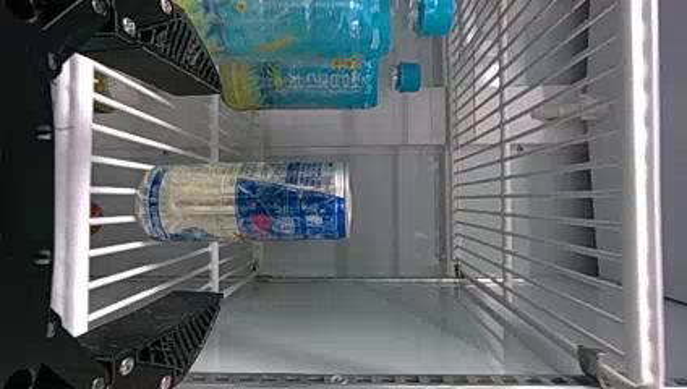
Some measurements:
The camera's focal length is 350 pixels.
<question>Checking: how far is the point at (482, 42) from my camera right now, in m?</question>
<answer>about 0.382 m</answer>
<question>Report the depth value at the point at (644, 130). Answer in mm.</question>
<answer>about 167 mm</answer>
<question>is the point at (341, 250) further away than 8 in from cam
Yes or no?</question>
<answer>yes</answer>
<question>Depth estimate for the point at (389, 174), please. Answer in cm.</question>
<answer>about 51.6 cm</answer>
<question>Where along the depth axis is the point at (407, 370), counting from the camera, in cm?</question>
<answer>about 22.7 cm</answer>
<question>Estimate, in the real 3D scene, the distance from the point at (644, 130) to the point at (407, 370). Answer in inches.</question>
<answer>about 7.4 in</answer>
